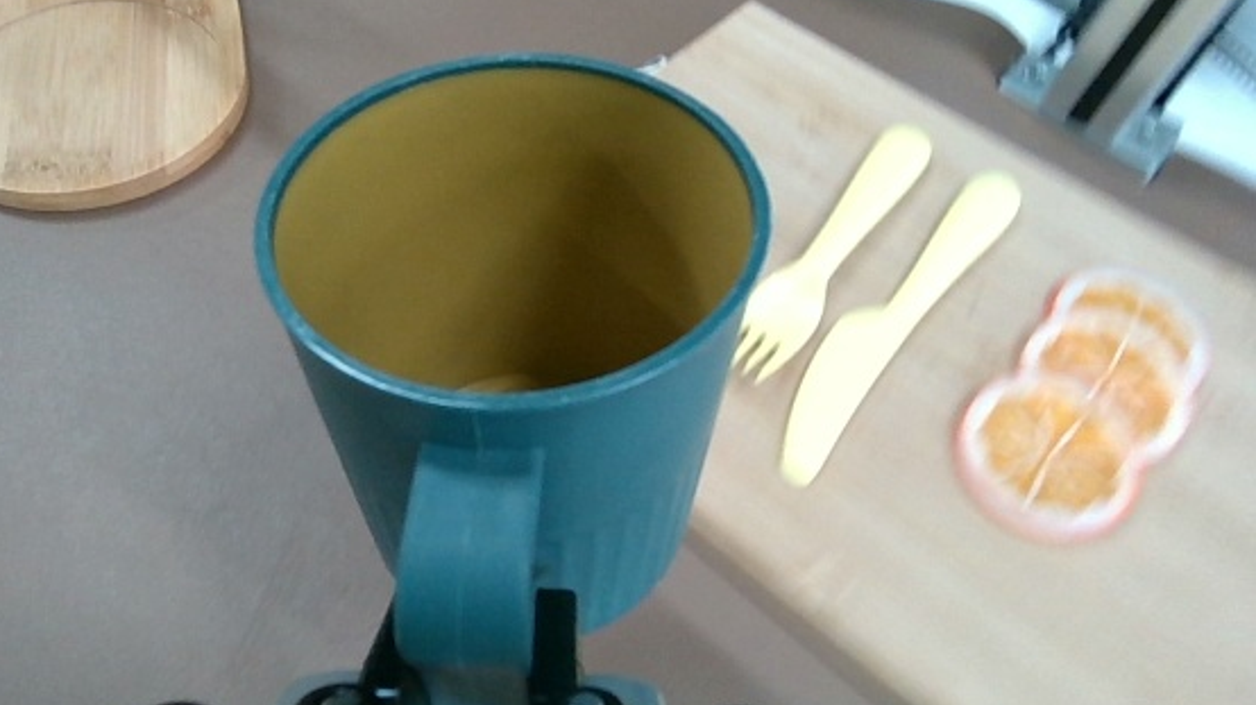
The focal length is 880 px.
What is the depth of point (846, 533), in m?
0.280
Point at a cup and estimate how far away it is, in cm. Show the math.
Position in the image: (513, 248)
Opposite edges: (451, 65), (646, 592)
Span in the image = sqrt((646 - 451)**2 + (592 - 65)**2) = 562 px
Real span ~ 11.2 cm
Depth = focal length * real span / span in the image = 880 * 11.2 / 562 = 17.5 cm
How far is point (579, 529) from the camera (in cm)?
14.7
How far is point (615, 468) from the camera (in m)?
0.137
